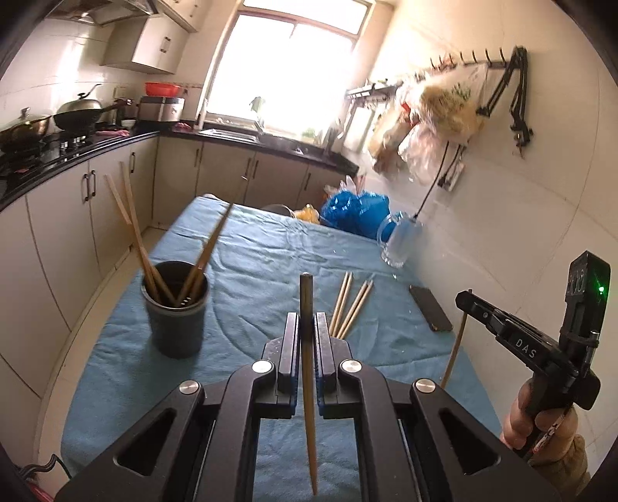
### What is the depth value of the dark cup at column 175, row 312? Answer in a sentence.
The camera is separated from the dark cup at column 175, row 312 by 20.9 centimeters.

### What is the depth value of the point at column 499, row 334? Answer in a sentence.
The camera is separated from the point at column 499, row 334 by 13.2 centimeters.

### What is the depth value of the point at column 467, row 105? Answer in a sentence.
The camera is separated from the point at column 467, row 105 by 51.8 centimeters.

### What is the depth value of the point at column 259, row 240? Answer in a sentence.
The camera is separated from the point at column 259, row 240 by 56.9 centimeters.

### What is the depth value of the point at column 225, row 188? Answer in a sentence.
The camera is separated from the point at column 225, row 188 by 155.1 centimeters.

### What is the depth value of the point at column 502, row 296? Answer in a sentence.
The camera is separated from the point at column 502, row 296 by 47.5 centimeters.

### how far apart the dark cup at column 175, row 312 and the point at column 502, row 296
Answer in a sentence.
The distance separating the dark cup at column 175, row 312 and the point at column 502, row 296 is roughly 71.5 centimeters.

